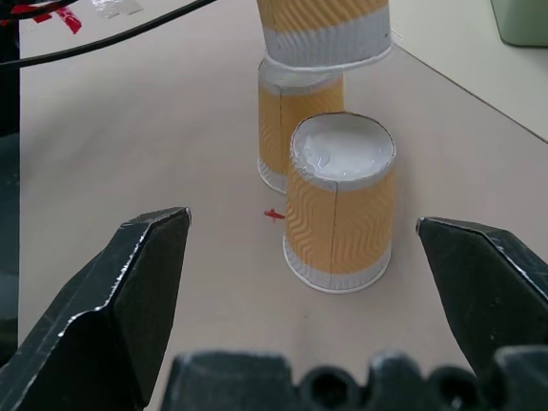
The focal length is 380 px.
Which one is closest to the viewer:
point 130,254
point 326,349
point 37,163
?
point 130,254

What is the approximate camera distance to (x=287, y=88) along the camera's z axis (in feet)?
0.755

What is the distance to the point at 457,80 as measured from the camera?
387 millimetres

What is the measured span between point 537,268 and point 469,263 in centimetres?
1.4

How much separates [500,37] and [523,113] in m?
0.137

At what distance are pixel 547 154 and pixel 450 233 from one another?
0.292 meters

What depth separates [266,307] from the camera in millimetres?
235

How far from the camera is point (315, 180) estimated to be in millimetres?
180

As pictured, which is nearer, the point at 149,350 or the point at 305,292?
the point at 149,350

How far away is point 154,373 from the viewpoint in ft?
0.239

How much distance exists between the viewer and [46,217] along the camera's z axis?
0.301 m

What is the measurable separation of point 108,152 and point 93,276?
1.048 ft

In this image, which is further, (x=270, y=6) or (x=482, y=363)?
(x=270, y=6)

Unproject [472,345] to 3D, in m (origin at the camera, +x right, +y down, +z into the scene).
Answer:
(0.041, 0.029, 0.078)

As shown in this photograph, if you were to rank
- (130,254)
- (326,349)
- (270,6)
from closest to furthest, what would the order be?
(130,254) < (270,6) < (326,349)

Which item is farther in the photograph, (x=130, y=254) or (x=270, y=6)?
(x=270, y=6)

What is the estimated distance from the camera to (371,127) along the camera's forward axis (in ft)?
0.639

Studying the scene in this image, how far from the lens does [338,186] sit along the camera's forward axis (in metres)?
0.177

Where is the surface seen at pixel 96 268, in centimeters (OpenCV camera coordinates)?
(-3.1, 1.1, 6.5)

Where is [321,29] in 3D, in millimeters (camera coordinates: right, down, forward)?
(20, -75, 159)

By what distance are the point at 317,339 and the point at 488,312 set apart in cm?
15.8

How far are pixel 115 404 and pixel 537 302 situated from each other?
74mm

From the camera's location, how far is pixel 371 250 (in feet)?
0.688
